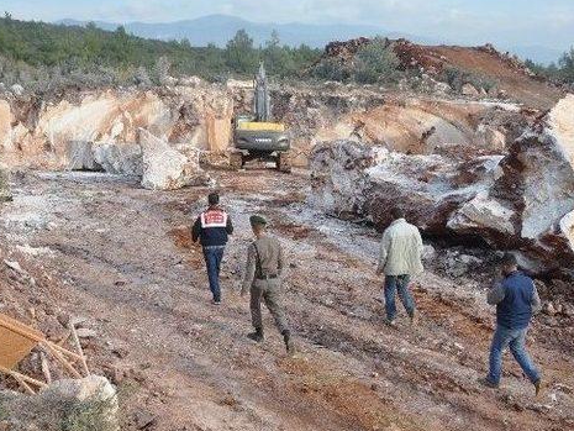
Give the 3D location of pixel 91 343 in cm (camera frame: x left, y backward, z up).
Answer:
(190, -645, -125)

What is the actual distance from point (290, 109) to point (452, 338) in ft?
54.1

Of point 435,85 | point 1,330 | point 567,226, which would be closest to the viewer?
point 1,330

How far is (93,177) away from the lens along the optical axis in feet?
56.9

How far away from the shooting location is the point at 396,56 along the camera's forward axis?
3081cm

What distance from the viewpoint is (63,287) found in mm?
8397

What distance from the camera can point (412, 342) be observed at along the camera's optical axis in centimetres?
733

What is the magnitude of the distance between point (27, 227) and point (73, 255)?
6.51ft

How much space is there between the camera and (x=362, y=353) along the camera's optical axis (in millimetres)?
6923

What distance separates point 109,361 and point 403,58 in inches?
1085

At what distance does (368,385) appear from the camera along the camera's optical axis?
20.2 feet

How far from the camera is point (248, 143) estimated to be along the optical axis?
60.8ft

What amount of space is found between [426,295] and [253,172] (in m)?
10.8

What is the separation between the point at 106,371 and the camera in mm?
5771

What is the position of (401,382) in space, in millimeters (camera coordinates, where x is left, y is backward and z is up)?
(-1105, -6305, -1604)

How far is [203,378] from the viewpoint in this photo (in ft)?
20.2

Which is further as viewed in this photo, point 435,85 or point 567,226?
point 435,85

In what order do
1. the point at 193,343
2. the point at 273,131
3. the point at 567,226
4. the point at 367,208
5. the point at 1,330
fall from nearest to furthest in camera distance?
the point at 1,330 → the point at 193,343 → the point at 567,226 → the point at 367,208 → the point at 273,131

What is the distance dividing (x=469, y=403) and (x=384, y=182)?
597 cm

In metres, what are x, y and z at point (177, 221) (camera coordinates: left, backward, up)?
(2.07, -12.45, -0.12)

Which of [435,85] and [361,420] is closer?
[361,420]

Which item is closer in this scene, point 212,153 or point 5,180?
point 5,180

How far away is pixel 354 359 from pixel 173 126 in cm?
1615
